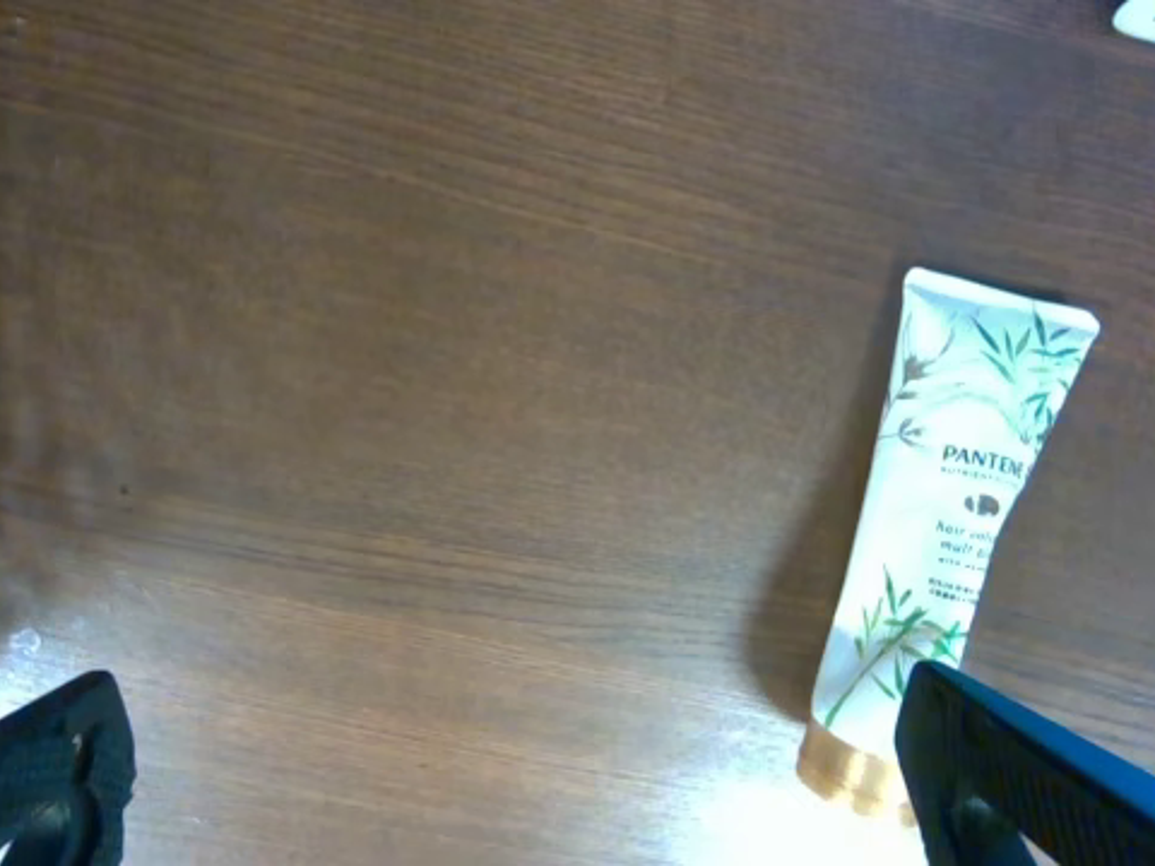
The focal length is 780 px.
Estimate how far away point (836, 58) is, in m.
0.295
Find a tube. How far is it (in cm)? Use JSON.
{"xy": [990, 345], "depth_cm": 29.7}
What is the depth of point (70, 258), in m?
0.309
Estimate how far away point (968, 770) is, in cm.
8.0
